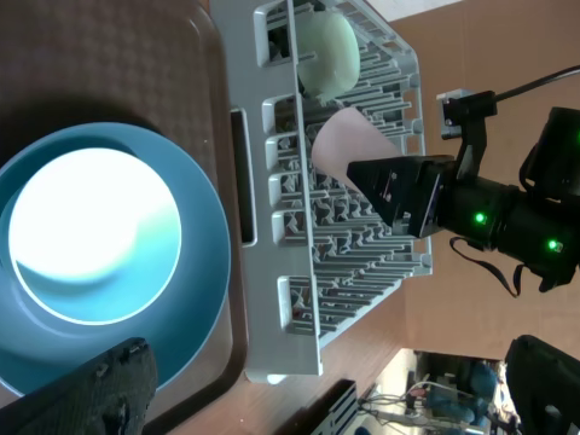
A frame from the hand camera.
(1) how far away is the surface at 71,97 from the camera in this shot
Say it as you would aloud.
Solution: Thirty-two centimetres
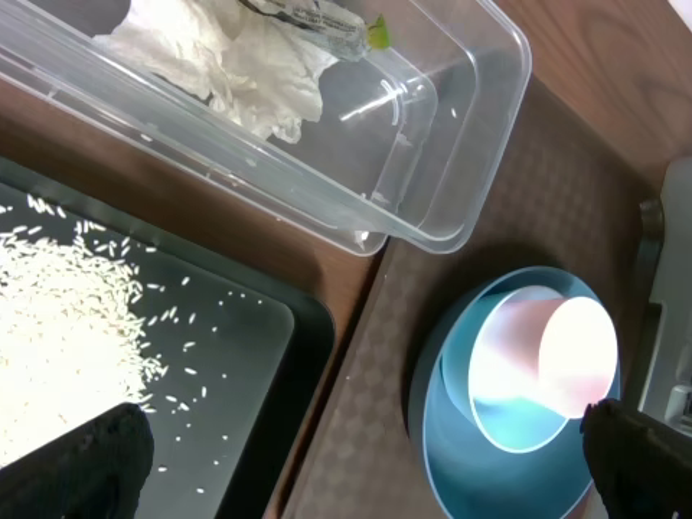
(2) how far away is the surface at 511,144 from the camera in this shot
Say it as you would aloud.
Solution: Thirty-eight centimetres
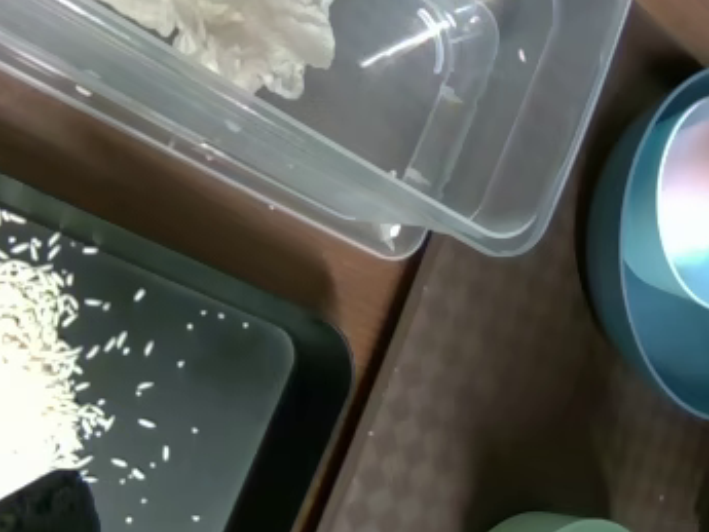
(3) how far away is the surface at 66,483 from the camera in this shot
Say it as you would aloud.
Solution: Nine centimetres
